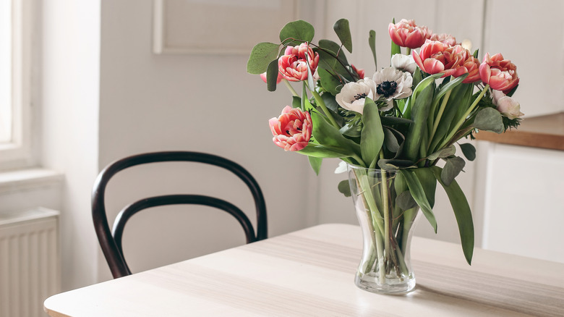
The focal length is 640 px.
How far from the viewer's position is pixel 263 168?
8.91 ft

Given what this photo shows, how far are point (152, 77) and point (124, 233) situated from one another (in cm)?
54

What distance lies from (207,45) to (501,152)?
108cm

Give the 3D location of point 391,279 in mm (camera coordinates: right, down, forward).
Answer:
(177, 196, 1027)

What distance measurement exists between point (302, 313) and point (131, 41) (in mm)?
1405

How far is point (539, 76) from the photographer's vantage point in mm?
2361

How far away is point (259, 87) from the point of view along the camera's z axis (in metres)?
2.61

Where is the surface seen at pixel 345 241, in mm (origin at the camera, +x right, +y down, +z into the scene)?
(135, 174, 1340)

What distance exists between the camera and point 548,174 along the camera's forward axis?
183 centimetres

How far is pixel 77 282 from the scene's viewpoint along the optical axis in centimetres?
217

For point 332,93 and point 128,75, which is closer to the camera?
point 332,93

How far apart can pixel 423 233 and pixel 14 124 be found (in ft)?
5.55

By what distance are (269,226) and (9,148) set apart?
1.14 m

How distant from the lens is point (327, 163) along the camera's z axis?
9.74 ft

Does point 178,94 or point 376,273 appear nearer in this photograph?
point 376,273

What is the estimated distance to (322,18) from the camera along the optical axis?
2.89 m

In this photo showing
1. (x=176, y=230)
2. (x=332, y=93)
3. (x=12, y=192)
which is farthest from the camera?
(x=176, y=230)

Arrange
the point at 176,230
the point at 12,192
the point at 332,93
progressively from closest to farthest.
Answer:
the point at 332,93
the point at 12,192
the point at 176,230

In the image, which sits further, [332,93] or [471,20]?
[471,20]

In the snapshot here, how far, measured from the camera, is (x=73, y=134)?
6.95 feet

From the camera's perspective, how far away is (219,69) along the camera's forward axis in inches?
95.6

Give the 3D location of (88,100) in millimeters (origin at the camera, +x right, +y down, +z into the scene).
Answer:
(-626, -186, 2061)

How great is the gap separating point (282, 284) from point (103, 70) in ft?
3.99
